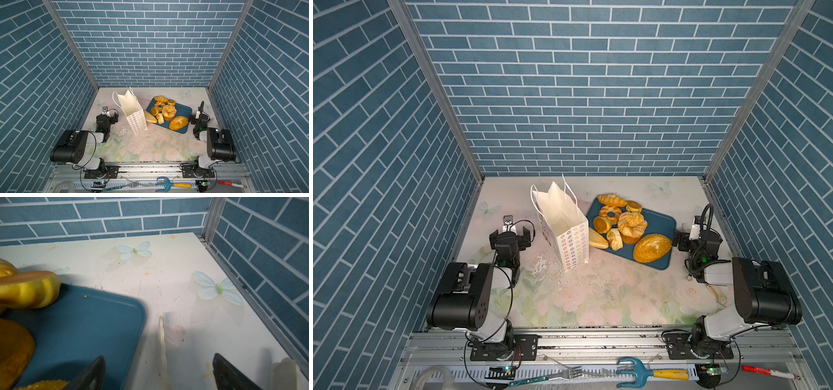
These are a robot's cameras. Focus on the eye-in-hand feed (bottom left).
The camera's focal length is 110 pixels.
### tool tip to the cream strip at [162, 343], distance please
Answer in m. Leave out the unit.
0.07

